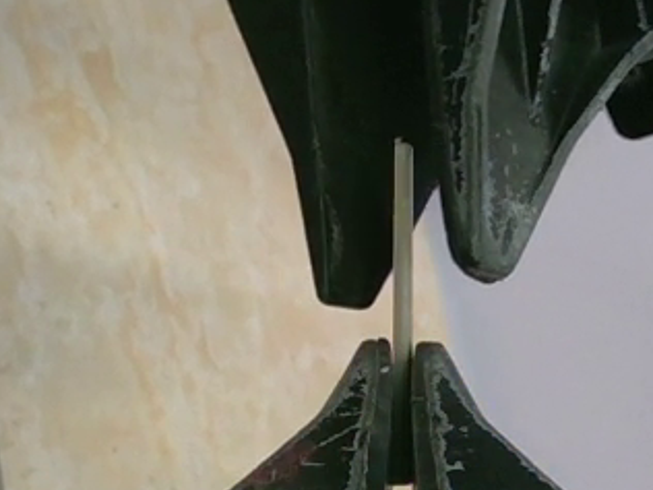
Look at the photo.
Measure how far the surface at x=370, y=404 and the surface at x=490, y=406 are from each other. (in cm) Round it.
74cm.
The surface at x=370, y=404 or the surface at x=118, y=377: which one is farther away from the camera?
The surface at x=118, y=377.
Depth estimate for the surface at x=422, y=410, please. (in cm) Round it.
11cm.
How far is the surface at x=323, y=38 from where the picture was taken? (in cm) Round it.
17cm.
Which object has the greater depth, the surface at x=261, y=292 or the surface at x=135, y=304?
The surface at x=261, y=292.
